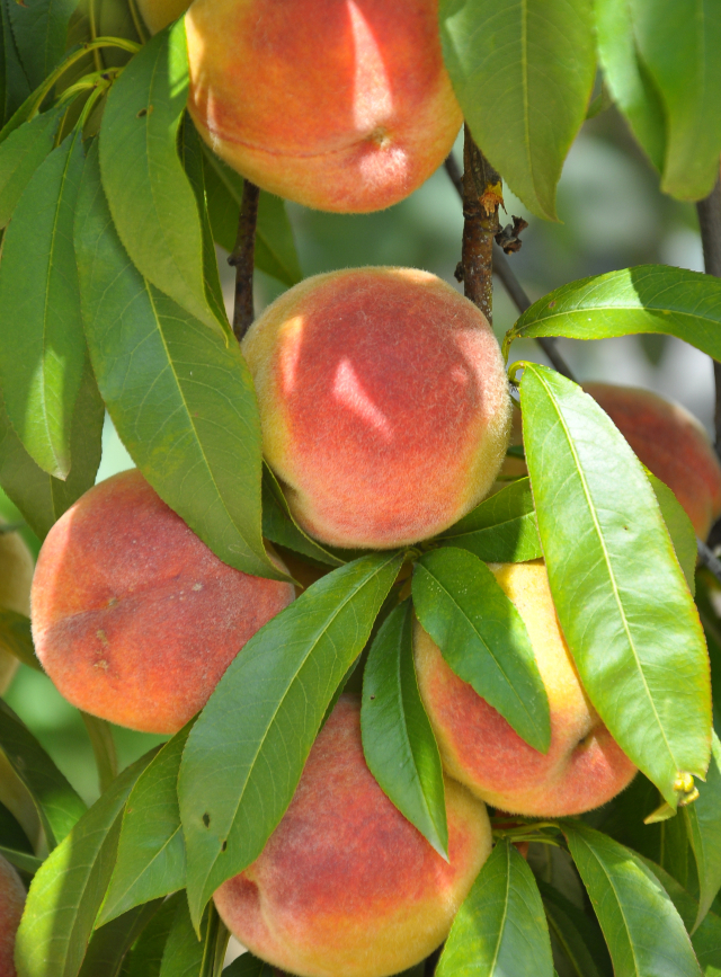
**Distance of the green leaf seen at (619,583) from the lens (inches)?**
Approx. 13.4 in

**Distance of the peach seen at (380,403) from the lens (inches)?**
Approx. 14.2 in

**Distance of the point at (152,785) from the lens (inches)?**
Approx. 14.6 in

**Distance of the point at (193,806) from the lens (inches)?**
Approx. 13.7 in

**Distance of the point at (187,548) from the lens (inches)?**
Approx. 15.0 in

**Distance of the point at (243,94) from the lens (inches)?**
Approx. 13.8 in

